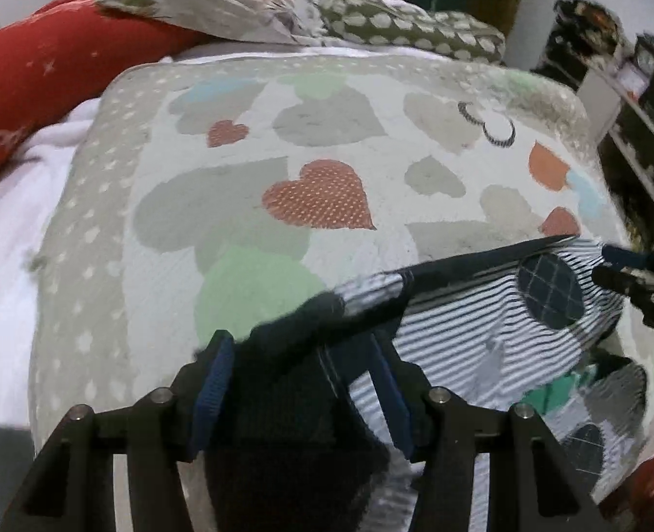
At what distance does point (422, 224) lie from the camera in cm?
25.2

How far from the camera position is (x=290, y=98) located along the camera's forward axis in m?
0.318

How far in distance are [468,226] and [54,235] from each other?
38.9cm

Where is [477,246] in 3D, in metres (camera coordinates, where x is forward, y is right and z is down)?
(0.248, 0.137, -0.017)

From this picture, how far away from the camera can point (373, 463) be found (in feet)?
0.491

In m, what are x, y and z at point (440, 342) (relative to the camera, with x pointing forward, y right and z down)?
(0.202, 0.083, 0.055)

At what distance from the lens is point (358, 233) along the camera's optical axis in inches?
9.44

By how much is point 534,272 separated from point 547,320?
0.050 m

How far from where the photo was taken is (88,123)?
0.262 metres

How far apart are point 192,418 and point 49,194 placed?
1.150ft

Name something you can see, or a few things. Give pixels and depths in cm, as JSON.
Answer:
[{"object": "heart blanket", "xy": [255, 204], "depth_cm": 24.2}, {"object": "striped pants", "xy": [489, 335], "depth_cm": 20.7}]

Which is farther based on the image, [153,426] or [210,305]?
[210,305]

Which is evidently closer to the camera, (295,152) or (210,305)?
(210,305)

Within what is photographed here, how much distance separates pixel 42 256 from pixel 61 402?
131mm

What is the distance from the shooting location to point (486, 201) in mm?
280

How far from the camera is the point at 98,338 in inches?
6.54

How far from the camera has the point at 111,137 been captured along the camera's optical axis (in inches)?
10.14
